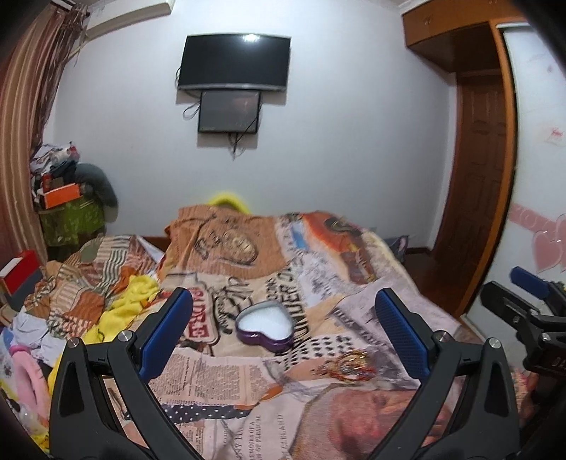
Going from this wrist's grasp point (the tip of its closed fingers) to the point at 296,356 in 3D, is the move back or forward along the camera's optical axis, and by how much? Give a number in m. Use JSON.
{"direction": "forward", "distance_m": 0.147}

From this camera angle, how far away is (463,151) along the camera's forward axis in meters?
1.456

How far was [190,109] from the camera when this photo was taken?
4.019ft

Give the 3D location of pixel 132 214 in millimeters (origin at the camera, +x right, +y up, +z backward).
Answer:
(-1178, 107, -1388)

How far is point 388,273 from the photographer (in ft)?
2.013

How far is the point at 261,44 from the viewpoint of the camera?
1.071m

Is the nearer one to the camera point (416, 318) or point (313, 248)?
point (416, 318)

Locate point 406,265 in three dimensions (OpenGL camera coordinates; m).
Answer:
(1.168, -0.358, -1.815)

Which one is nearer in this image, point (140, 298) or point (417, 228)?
point (140, 298)

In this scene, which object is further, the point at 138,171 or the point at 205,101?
the point at 138,171

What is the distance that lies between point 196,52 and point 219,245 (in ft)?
4.371

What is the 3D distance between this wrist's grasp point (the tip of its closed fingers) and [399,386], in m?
0.233

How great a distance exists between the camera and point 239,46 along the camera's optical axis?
105.1 cm

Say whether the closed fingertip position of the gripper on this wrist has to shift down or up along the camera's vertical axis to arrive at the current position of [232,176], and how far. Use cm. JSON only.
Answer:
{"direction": "up", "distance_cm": 39.4}

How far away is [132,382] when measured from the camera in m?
0.042

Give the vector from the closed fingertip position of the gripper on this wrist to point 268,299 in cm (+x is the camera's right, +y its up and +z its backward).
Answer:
(-3.1, -11.2, -30.2)

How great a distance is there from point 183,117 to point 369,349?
1.573 m

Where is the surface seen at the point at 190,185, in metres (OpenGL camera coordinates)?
(-0.662, 0.298, -1.418)

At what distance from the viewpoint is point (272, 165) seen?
4.834ft

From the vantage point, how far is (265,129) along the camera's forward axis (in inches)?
54.03

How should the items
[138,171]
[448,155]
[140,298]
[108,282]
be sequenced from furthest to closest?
[448,155] → [138,171] → [108,282] → [140,298]

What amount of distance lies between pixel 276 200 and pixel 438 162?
5.442 feet

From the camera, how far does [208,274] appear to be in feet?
1.910

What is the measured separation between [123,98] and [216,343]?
1.743 metres

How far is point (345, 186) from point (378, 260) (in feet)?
3.434

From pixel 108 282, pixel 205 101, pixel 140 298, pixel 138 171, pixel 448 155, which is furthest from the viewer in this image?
pixel 448 155

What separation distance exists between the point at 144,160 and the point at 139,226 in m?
0.523
